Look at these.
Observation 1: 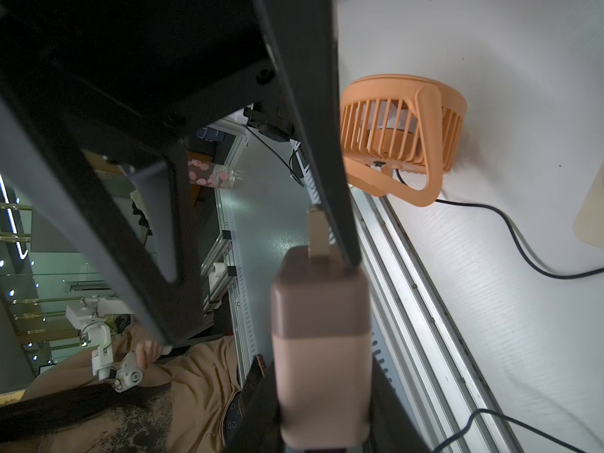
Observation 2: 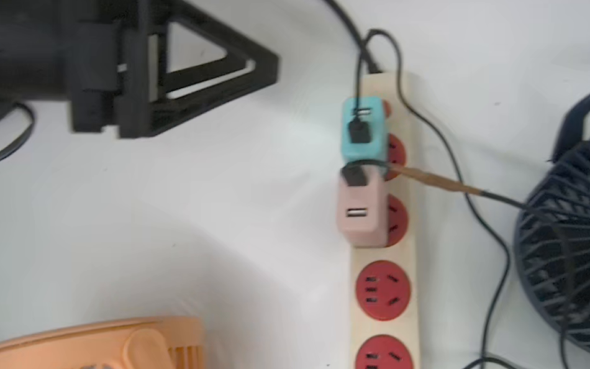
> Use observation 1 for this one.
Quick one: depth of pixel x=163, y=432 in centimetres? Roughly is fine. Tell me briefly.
It's 71 centimetres away.
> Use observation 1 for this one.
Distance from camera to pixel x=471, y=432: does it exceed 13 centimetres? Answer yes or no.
Yes.
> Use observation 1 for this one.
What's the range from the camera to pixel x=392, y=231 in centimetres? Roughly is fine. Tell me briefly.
Estimated at 34 centimetres.
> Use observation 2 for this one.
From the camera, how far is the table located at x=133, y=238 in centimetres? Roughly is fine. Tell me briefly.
37 centimetres from the camera.
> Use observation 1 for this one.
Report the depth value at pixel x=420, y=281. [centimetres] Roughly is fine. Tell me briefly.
That's 30 centimetres.
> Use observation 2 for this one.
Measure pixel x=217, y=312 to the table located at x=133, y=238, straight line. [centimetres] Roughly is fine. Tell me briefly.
approx 10 centimetres
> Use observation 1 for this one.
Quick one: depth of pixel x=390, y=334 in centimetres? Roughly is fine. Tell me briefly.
It's about 33 centimetres away.
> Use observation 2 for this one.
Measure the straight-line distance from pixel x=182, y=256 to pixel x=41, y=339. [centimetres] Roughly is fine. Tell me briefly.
The distance is about 14 centimetres.
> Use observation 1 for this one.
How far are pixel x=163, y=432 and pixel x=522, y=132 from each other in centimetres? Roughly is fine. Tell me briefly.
They're about 95 centimetres apart.
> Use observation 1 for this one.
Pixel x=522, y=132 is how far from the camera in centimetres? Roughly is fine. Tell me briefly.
22 centimetres.
